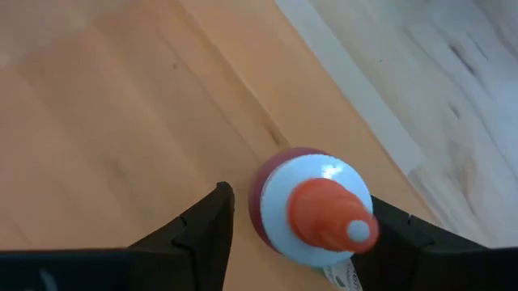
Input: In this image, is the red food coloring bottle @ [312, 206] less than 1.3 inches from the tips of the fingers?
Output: no
